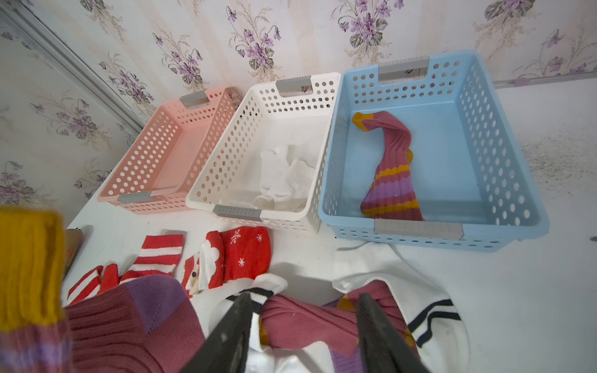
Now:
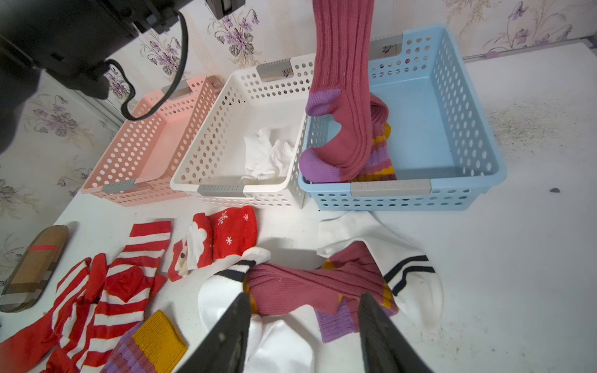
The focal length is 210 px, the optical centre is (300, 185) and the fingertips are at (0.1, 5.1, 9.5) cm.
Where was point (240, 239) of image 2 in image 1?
[253, 262]
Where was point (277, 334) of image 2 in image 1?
[289, 370]
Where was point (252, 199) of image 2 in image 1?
[268, 222]
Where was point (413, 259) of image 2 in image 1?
[438, 304]
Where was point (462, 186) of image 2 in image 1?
[497, 234]
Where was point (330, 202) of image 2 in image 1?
[349, 232]
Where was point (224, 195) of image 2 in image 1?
[240, 217]
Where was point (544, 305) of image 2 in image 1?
out of view
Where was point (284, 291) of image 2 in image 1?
[298, 326]
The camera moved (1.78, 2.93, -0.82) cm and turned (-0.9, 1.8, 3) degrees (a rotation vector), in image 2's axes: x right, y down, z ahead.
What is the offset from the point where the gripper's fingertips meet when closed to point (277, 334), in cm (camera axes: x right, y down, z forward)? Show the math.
Same point in image 1: (289, 370)
Lens distortion: small
Corrected for the turn = (289, 370) rotated by (0.9, -1.8, -3) degrees = (292, 365)
Disparity in y = 365 - 334 = 31 px
Pixels from centre = 365 - 185 = 180 px
Depth = (focal length × move down - pixels from centre × move ahead) / disparity = (210 × 2.93 - 180 × (-0.82)) / 31 = (615.3 - (-147.6)) / 31 = 762.9 / 31 = 24.6 cm
Right of the camera ≈ -2.7 cm
Down from the camera ≈ 16.4 cm
Offset = (right, down, depth) - fingertips = (-2.7, 16.4, 24.6) - (0.1, 5.1, 9.5) = (-2.8, 11.3, 15.1) cm
Is that point where the fingertips would close? no
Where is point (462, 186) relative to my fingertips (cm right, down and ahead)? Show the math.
Same point in image 1: (497, 234)
Lens distortion: small
Corrected for the turn = (497, 234) rotated by (0.9, -1.8, -3) degrees = (486, 219)
Disparity in y = 219 - 186 = 33 px
Pixels from centre = 219 - 185 = 34 px
Depth = (focal length × move down - pixels from centre × move ahead) / disparity = (210 × 2.93 - 34 × (-0.82)) / 33 = (615.3 - (-27.88)) / 33 = 643.18 / 33 = 19.5 cm
Right of the camera = (x - centre x) × depth / focal length = (462 - 300) × 19.5 / 210 = 15.0 cm
Down from the camera = (y - centre y) × depth / focal length = (186 - 185) × 19.5 / 210 = 0.1 cm
Offset = (right, down, depth) - fingertips = (15.0, 0.1, 19.5) - (0.1, 5.1, 9.5) = (14.9, -5.0, 10.0) cm
Is that point where the fingertips would close? no
